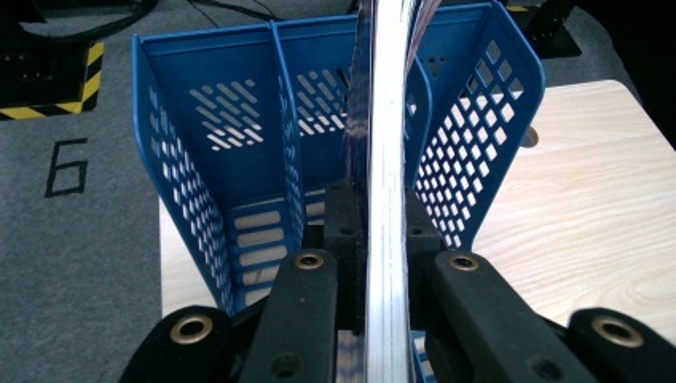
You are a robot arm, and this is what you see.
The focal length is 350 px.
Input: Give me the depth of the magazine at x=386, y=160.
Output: approximately 3.1 in
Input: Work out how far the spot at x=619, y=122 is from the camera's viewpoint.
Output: approximately 23.2 in
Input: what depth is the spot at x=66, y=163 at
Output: approximately 44.1 in
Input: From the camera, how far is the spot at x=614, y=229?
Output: approximately 19.6 in
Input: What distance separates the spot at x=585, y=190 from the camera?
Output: approximately 20.5 in
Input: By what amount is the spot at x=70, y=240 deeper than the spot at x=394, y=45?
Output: approximately 36.9 in
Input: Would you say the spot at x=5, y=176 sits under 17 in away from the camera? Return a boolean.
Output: false
